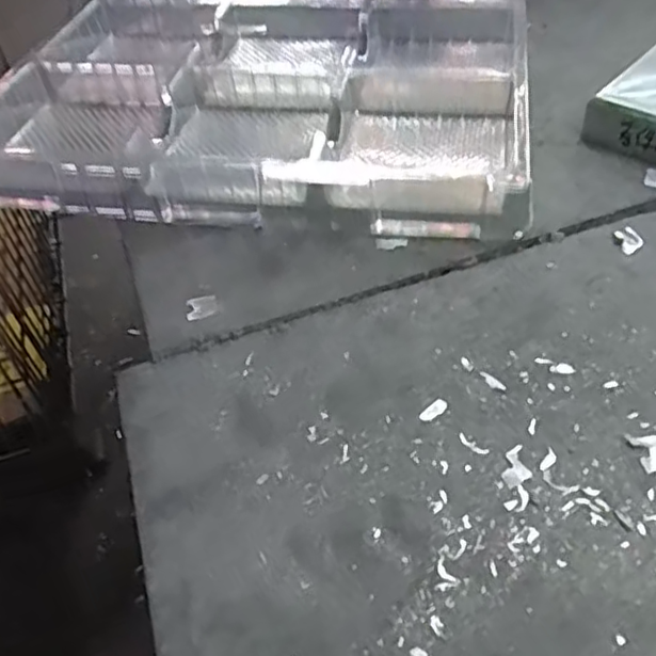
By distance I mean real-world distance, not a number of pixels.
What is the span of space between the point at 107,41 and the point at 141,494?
548 mm

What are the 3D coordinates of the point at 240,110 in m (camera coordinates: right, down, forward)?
(-0.080, -0.200, 0.638)

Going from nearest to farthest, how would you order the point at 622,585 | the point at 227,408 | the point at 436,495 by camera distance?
the point at 622,585 < the point at 436,495 < the point at 227,408

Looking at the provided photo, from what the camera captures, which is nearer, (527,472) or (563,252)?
(527,472)

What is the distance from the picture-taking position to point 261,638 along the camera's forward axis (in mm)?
322

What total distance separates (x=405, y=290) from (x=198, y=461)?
0.574 feet

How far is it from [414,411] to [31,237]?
3.737ft

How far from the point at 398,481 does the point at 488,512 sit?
49mm

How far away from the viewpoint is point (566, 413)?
39.1 cm

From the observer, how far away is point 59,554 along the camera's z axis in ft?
3.810

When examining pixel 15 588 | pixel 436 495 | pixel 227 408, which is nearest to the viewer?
pixel 436 495

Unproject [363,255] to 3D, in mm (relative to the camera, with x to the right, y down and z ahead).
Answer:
(25, -51, 489)

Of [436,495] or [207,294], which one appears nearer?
[436,495]

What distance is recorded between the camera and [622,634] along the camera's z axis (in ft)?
1.015

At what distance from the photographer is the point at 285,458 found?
0.390 metres

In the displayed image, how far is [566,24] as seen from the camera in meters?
0.713

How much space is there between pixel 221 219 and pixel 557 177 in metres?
0.265

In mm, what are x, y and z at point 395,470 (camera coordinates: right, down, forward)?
(36, 77, 378)

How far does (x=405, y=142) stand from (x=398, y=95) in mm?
40

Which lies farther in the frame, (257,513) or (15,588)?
(15,588)

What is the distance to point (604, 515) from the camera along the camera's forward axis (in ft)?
1.139

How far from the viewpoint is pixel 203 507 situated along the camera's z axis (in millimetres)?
374

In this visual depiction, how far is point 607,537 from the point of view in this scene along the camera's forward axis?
33.9 cm
